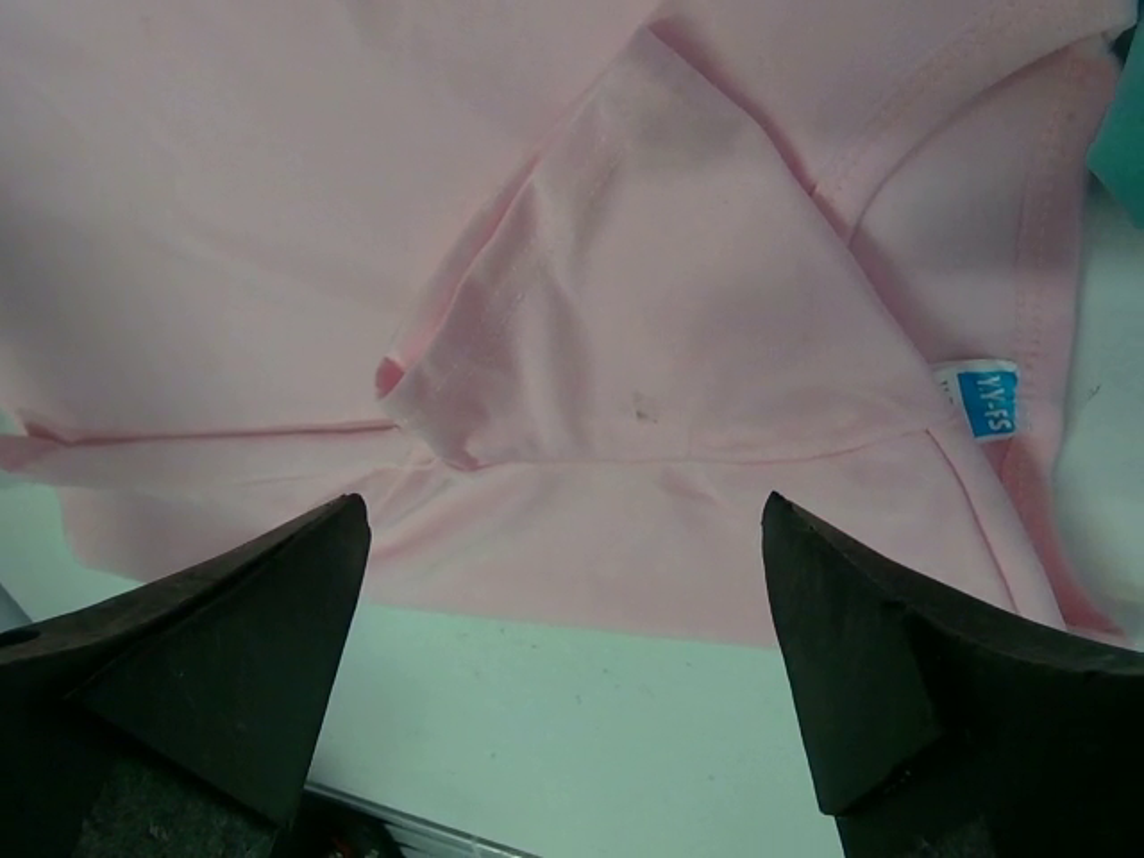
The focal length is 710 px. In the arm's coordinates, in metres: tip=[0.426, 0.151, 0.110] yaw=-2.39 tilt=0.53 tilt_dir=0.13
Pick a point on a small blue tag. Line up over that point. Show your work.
Small blue tag: at (978, 385)
Where the gripper would land: (698, 340)
Gap right in the picture ≈ 0.079 m
Gap up in the picture ≈ 0.001 m
Picture right, in the arm's axes = (cos(yaw), sin(yaw)) = (cos(-2.39), sin(-2.39)) = (-0.731, -0.683)
Picture up, in the arm's axes = (-sin(yaw), cos(yaw)) = (0.683, -0.731)
Move = gap right × picture right + gap up × picture up = 0.079 × (-0.731, -0.683) + 0.001 × (0.683, -0.731) = (-0.057, -0.055) m
Target = tip + move = (0.426, 0.151) + (-0.057, -0.055) = (0.369, 0.096) m
Distance to move = √((-0.057)² + (-0.055)²) = 0.079 m
Already lined up (within 0.02 m)? 0.079 ≥ 0.02, so no
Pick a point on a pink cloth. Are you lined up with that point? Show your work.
Pink cloth: at (672, 249)
Where the gripper would land: (698, 340)
Gap right in the picture ≈ -0.010 m
Gap up in the picture ≈ 0.027 m
Picture right, in the arm's axes = (cos(yaw), sin(yaw)) = (cos(-2.39), sin(-2.39)) = (-0.731, -0.683)
Picture up, in the arm's axes = (-sin(yaw), cos(yaw)) = (0.683, -0.731)
Move = gap right × picture right + gap up × picture up = -0.010 × (-0.731, -0.683) + 0.027 × (0.683, -0.731) = (0.026, -0.013) m
Target = tip + move = (0.426, 0.151) + (0.026, -0.013) = (0.452, 0.138) m
Distance to move = √(0.026² + (-0.013)²) = 0.029 m
Lined up (within 0.02 m)? 0.029 ≥ 0.02, so no
